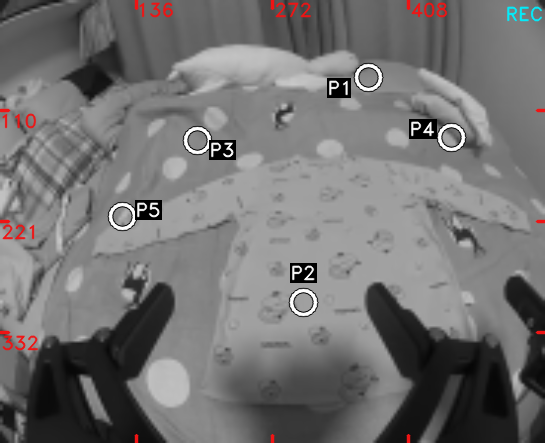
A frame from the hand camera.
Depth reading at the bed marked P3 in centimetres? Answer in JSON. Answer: {"answer_cm": 58.0}
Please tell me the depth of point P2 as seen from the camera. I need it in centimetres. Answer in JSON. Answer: {"answer_cm": 28.9}
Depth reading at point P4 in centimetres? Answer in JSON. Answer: {"answer_cm": 50.1}
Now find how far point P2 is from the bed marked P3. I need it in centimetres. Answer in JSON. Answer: {"answer_cm": 50.4}
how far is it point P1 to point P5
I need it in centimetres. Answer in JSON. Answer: {"answer_cm": 109.0}
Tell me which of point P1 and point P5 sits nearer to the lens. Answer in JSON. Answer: {"answer": "point P5"}
